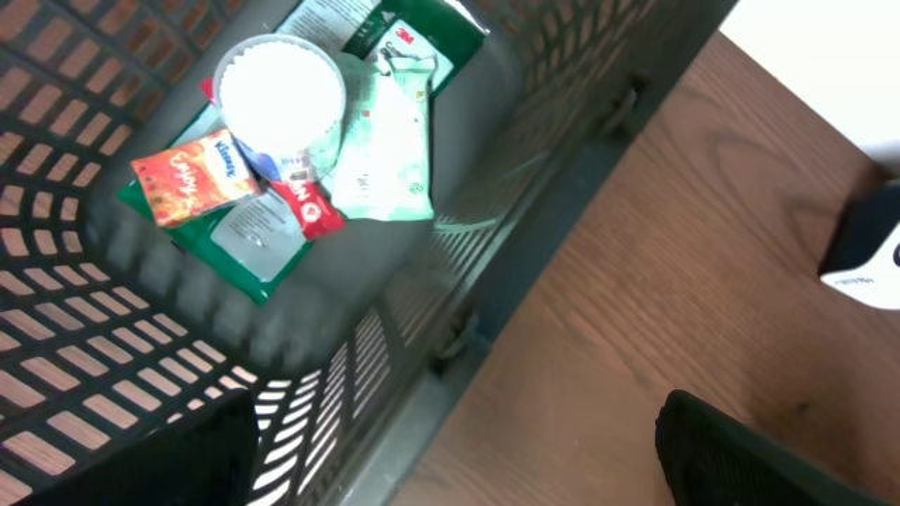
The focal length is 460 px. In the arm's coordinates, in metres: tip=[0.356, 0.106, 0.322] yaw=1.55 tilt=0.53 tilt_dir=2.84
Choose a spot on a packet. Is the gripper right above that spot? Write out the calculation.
Packet: pixel (194, 177)
Spot straight below the gripper: (423, 363)
Gap right in the picture ≈ -0.151 m
Gap up in the picture ≈ 0.099 m
Picture right, in the arm's axes = (cos(yaw), sin(yaw)) = (cos(1.55), sin(1.55)) = (0.021, 1.000)
Picture up, in the arm's axes = (-sin(yaw), cos(yaw)) = (-1.000, 0.021)
Move = gap right × picture right + gap up × picture up = -0.151 × (0.021, 1.000) + 0.099 × (-1.000, 0.021) = (-0.102, -0.149) m
New position = tip + move = (0.356, 0.106) + (-0.102, -0.149) = (0.254, -0.043) m
Distance to move = √((-0.102)² + (-0.149)²) = 0.181 m
Lined up (within 0.02 m)? 0.181 ≥ 0.02, so no
